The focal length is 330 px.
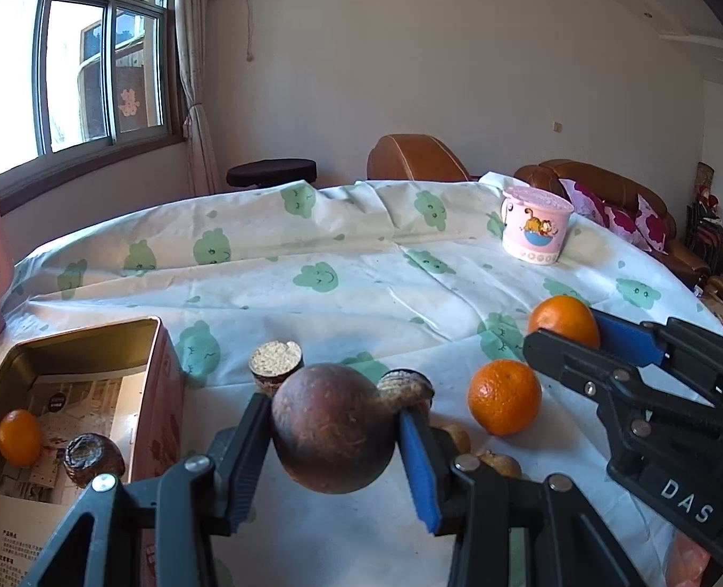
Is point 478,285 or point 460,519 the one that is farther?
point 478,285

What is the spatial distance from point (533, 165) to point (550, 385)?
2601 millimetres

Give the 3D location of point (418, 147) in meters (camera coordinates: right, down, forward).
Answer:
(0.267, -0.660, 1.348)

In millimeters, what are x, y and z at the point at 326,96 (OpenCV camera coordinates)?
(-223, -1455, 2069)

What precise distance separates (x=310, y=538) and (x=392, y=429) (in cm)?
7.3

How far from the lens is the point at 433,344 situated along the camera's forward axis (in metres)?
0.240

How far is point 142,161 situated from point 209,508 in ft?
6.497

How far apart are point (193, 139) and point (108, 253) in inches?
79.37

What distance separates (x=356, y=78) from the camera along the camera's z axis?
2.005 m

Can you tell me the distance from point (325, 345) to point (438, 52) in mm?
2559

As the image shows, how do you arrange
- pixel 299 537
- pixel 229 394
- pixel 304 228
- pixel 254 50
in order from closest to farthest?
pixel 299 537, pixel 229 394, pixel 304 228, pixel 254 50

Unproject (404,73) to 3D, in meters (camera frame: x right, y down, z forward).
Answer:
(0.352, -1.629, 1.989)

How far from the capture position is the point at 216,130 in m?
2.098

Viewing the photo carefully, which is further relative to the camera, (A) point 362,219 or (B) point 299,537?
(A) point 362,219

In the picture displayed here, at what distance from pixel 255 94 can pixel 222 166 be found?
0.629 meters

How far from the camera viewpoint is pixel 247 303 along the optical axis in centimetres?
27.9

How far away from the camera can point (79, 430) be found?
138mm

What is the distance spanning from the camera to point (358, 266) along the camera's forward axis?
1.142 ft

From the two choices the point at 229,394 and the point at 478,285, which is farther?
the point at 478,285

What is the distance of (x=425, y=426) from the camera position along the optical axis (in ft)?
0.306

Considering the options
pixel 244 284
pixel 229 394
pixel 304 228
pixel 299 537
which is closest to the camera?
pixel 299 537

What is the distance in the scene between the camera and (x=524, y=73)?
1925 millimetres

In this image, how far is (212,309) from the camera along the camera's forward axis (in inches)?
9.89
